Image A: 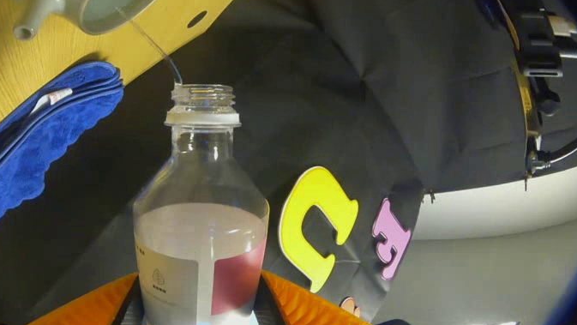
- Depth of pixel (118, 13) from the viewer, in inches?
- 4.0 inches.
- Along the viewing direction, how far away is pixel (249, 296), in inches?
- 4.2 inches.
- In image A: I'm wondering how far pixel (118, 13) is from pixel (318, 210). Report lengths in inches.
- 27.5 inches.
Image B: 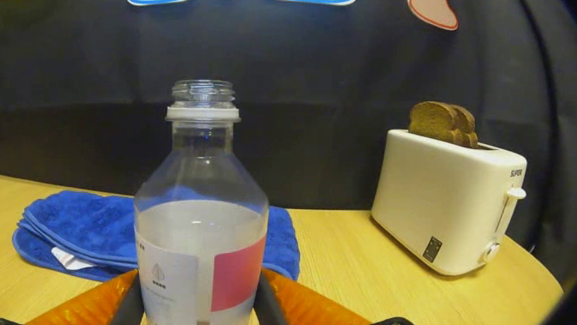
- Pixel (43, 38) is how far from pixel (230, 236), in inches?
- 20.9 inches.
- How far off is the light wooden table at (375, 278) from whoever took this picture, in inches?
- 11.2 inches.
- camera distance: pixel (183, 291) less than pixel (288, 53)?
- Yes.
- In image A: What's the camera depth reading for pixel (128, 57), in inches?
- 13.6 inches.
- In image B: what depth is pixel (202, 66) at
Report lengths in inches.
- 14.8 inches.
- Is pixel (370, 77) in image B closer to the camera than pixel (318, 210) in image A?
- Yes.
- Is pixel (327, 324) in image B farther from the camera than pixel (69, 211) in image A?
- No.
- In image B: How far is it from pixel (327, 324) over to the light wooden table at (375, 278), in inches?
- 8.9 inches.
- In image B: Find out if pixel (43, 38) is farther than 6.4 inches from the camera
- Yes.
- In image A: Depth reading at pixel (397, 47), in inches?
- 27.6 inches.
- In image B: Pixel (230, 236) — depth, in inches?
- 3.6 inches.
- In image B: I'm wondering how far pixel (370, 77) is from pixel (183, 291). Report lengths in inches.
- 16.8 inches.
